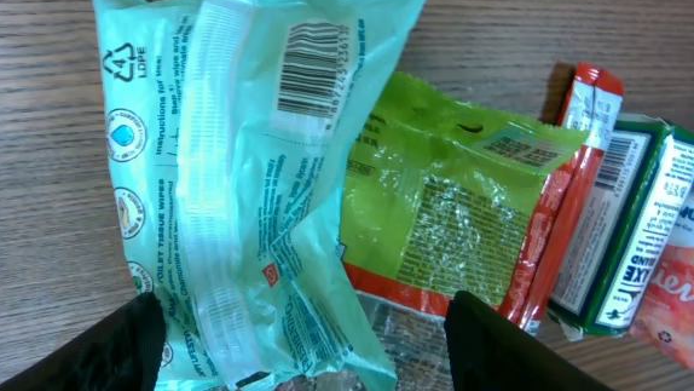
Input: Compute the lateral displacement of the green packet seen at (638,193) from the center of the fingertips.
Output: Laterally, the green packet seen at (638,193) lies away from the gripper tips by 144 millimeters right.
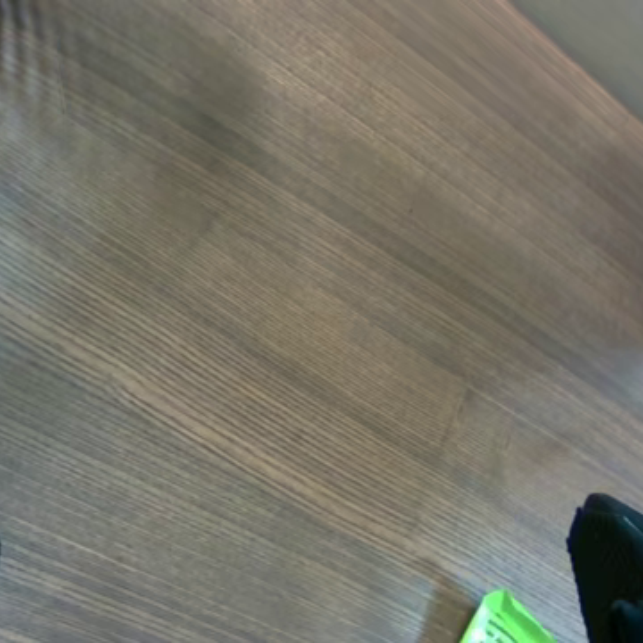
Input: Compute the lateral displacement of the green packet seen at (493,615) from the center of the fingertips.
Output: Laterally, the green packet seen at (493,615) lies away from the gripper tips by 98 millimeters right.
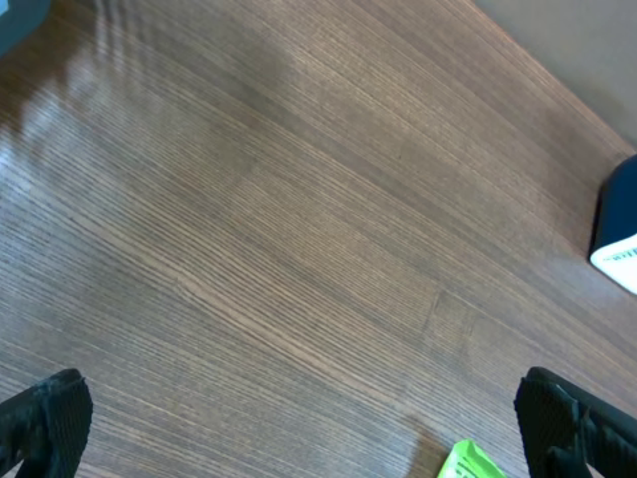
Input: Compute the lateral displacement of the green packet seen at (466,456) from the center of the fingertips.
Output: Laterally, the green packet seen at (466,456) lies away from the gripper tips by 103 millimeters right.
